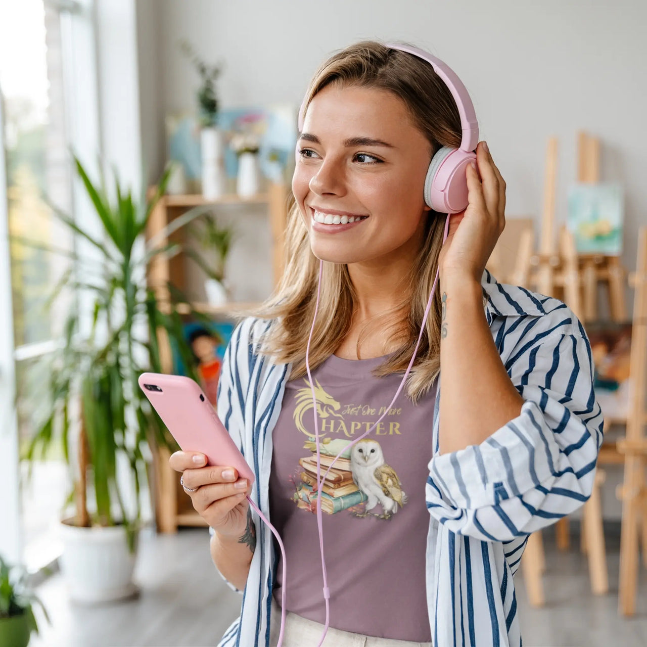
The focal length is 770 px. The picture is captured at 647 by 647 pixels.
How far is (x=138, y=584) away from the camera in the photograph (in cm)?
348

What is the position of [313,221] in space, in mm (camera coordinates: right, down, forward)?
(-15, -153, 1157)

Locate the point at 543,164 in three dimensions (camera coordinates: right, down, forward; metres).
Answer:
(1.18, -0.86, 4.15)

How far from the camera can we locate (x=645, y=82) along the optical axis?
4023 millimetres

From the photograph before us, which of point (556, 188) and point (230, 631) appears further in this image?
point (556, 188)

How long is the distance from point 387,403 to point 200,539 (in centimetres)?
315

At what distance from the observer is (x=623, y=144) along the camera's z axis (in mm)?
4086

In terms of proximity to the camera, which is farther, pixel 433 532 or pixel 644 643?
pixel 644 643

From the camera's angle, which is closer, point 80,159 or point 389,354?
point 389,354

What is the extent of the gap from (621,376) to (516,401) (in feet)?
9.78

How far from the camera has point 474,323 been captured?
40.1 inches

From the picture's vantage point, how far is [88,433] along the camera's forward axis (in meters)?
3.06

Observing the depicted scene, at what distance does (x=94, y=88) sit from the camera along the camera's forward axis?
4.07m

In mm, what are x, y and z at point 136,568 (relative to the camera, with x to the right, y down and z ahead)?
(-862, 1130, 3561)

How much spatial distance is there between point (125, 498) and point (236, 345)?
3047mm

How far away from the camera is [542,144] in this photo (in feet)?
13.6

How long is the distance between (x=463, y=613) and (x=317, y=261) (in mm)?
633

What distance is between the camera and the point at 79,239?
4098 millimetres

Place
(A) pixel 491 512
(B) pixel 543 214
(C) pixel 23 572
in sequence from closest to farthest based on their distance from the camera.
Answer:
1. (A) pixel 491 512
2. (C) pixel 23 572
3. (B) pixel 543 214

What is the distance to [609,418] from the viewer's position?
3602 millimetres

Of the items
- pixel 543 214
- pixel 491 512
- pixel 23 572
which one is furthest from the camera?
pixel 543 214

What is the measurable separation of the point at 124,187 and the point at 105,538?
72.3 inches

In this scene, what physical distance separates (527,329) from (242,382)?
0.49m
